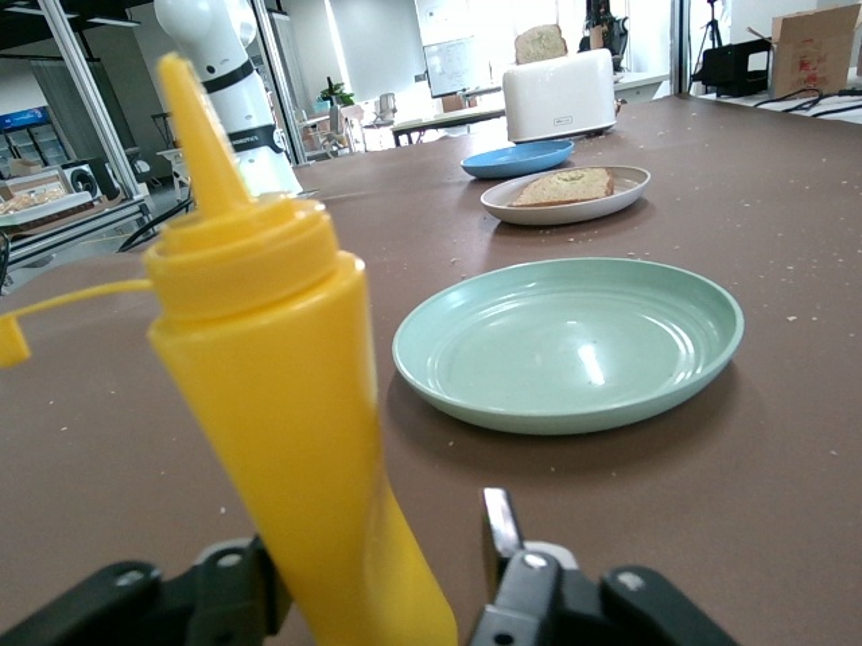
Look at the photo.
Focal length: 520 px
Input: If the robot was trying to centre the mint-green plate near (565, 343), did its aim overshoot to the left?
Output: Yes
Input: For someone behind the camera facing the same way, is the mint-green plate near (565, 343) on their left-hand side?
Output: No
